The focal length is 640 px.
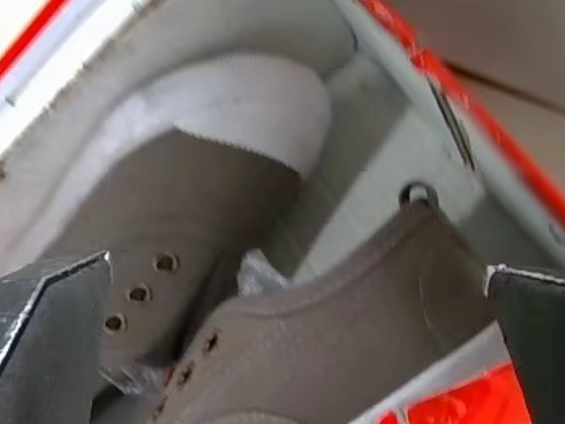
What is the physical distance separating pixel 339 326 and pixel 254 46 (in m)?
0.099

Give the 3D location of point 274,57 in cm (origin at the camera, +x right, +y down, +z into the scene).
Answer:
(-0.3, -5.0, 21.1)

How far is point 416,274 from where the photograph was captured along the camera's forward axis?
0.165 metres

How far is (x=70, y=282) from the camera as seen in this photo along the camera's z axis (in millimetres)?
83

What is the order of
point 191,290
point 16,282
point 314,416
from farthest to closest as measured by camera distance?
point 191,290
point 314,416
point 16,282

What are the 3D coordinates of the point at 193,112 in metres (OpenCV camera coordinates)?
(-0.027, -0.030, 0.193)

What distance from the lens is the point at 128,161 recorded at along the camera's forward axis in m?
0.197

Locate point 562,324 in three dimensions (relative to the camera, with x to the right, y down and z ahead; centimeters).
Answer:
(3.6, 1.5, 8.3)

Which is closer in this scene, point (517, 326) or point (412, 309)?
point (517, 326)

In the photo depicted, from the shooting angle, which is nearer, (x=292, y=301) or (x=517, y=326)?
(x=517, y=326)

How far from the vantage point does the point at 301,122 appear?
211 mm

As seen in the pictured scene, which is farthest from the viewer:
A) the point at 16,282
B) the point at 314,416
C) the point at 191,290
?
the point at 191,290

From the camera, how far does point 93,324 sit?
0.093 m

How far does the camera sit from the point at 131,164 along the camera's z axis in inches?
7.75

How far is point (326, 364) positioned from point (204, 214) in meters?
0.066

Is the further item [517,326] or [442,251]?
[442,251]

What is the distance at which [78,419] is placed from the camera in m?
0.081

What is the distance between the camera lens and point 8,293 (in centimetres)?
7.2

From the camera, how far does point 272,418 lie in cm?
15.7

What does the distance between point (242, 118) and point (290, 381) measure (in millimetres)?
82

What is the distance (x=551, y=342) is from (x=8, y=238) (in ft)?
0.612

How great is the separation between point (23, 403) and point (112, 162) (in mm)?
142
